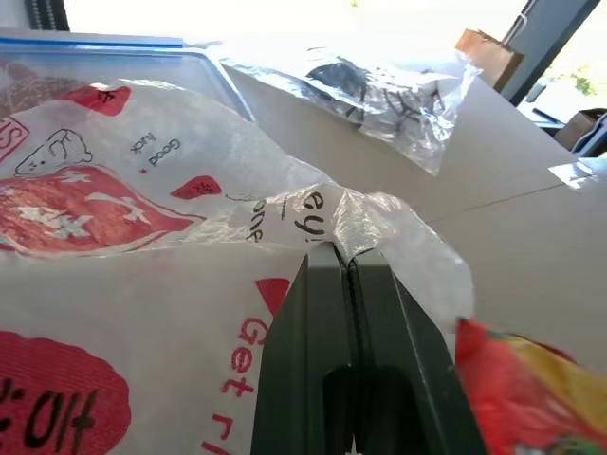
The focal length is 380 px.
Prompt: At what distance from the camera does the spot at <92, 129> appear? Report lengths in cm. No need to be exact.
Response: roughly 18 cm

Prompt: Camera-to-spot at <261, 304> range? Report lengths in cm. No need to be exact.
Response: roughly 11 cm

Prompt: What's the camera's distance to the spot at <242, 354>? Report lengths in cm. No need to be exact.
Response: roughly 10 cm

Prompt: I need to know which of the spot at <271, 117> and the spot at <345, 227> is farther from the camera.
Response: the spot at <271, 117>

